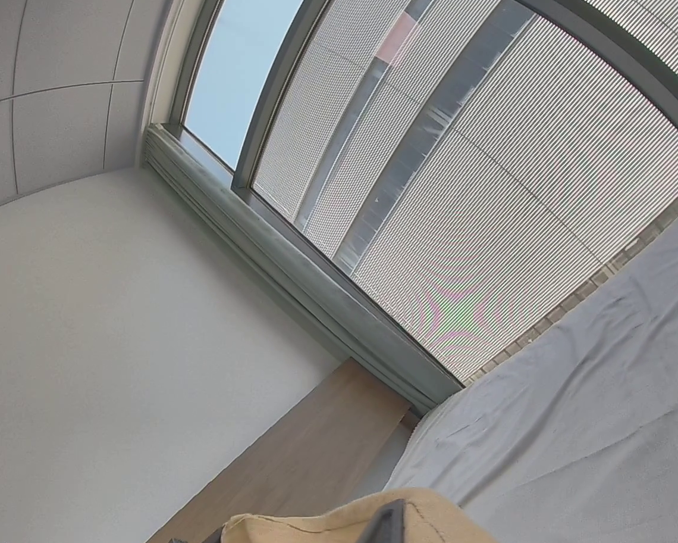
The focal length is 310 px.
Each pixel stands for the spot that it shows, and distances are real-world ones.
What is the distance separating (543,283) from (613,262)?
0.901 ft

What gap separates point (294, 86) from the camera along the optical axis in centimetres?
151.0

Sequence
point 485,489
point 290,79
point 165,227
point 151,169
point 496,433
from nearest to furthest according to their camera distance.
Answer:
point 485,489 → point 496,433 → point 290,79 → point 165,227 → point 151,169

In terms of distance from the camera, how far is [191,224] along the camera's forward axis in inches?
75.91

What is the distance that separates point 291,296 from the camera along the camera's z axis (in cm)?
159.3

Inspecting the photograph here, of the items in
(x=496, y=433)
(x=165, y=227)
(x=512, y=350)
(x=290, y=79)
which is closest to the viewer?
(x=496, y=433)

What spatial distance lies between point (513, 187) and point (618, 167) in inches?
14.86

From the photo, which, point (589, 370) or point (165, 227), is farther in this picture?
point (165, 227)

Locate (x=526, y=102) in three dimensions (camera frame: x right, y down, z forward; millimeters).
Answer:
(611, -626, 920)

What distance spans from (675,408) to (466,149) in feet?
3.536

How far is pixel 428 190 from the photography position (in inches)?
48.33

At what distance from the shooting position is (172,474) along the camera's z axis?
2.868ft

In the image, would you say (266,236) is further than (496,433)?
Yes

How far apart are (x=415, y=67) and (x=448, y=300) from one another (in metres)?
0.974

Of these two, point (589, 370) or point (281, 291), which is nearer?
point (589, 370)

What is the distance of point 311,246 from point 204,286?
0.595m

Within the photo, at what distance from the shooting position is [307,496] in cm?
92.0

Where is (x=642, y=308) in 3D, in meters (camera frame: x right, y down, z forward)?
(0.631, 0.043, 0.454)

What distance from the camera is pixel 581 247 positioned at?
895 millimetres

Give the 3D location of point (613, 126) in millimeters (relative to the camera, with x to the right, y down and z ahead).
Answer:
(855, -541, 750)

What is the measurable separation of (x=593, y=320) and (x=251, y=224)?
4.987ft

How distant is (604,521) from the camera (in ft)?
0.632

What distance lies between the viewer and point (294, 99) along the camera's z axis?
1.534m
